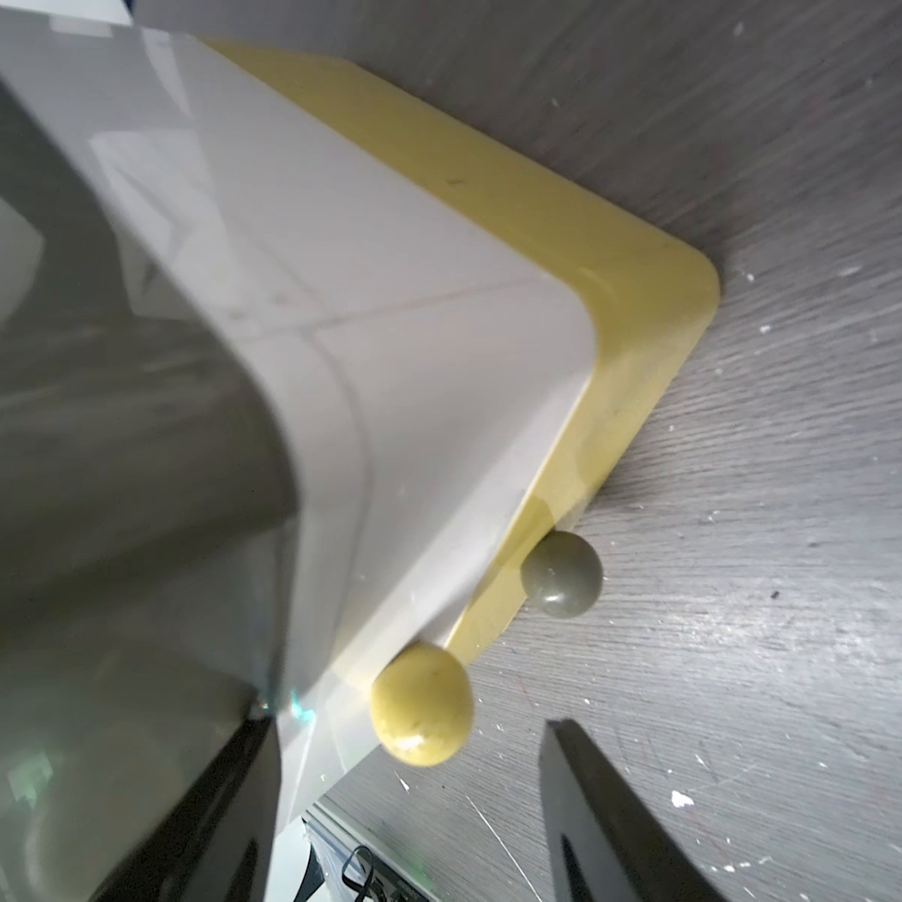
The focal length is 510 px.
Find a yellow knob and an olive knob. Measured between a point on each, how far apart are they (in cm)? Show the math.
Yellow knob: at (422, 707), depth ≈ 13.4 cm
Olive knob: at (561, 576), depth ≈ 17.2 cm
Offset in the image plane ≈ 5.3 cm
Depth offset = 17.2 − 13.4 = 3.8 cm
Distance = √(offset in the image plane² + depth offset²) = √(5.3² + 3.8²) = 6.5 cm
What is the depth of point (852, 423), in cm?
13.6
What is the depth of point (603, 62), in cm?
15.3
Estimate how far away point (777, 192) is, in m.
0.13
